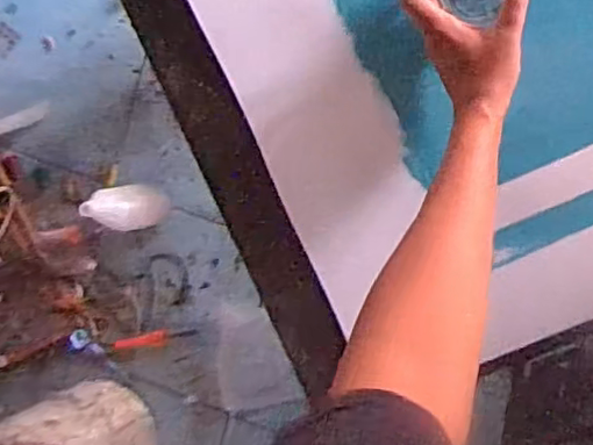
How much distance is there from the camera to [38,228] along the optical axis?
64.98 inches

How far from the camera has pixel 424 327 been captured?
1.501 feet

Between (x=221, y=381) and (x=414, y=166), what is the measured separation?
109.8 cm

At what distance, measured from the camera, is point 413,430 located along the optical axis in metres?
0.397

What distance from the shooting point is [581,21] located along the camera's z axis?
59.7 centimetres

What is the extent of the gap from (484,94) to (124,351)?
1319mm

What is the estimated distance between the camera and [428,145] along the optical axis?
0.646 m

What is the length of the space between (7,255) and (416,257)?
4.655 feet

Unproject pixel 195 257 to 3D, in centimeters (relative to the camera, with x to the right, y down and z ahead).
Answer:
(-19.8, 6.9, 162.6)

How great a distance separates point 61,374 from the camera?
5.754ft

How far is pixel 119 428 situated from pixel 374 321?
1.274 m

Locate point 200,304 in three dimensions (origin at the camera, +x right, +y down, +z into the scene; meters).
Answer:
(-0.188, 0.173, 1.645)

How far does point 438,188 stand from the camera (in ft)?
1.722

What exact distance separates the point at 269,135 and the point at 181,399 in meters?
1.063

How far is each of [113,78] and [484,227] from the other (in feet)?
4.593

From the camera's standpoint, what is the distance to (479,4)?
578 mm

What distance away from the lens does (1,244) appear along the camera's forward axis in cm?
173.1

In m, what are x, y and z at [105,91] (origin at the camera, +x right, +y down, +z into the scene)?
(-0.423, -0.313, 1.768)
